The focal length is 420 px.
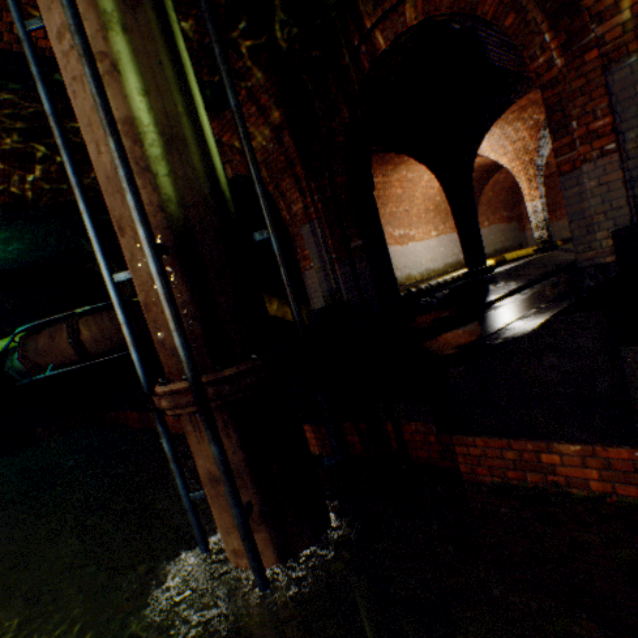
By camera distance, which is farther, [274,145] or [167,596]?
[167,596]

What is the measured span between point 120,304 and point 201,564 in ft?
8.25

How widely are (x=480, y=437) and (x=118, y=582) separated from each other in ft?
39.3

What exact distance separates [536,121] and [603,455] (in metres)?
13.1

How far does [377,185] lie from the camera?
50.3 ft

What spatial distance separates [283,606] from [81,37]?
4.50m

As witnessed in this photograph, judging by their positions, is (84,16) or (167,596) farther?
(167,596)

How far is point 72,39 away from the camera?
330cm

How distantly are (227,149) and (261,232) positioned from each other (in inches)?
248

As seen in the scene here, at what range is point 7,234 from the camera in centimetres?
1165

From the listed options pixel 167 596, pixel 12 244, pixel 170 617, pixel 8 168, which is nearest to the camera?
pixel 8 168

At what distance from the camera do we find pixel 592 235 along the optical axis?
15.4 feet

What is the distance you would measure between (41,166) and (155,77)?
6544 millimetres

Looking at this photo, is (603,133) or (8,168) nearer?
(603,133)

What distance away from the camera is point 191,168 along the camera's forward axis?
3.39m

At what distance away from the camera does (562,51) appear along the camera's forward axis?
443 cm

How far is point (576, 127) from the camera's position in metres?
4.49

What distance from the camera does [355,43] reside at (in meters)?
6.30

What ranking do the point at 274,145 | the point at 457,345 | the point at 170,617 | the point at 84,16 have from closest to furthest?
the point at 84,16
the point at 457,345
the point at 274,145
the point at 170,617

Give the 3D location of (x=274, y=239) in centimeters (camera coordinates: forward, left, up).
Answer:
(371, 37, 68)

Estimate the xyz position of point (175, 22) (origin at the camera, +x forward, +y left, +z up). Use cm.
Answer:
(362, 114, 237)

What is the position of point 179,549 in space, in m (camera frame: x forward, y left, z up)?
(11.05, 3.73, -6.26)

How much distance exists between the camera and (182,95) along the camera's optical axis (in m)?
3.46
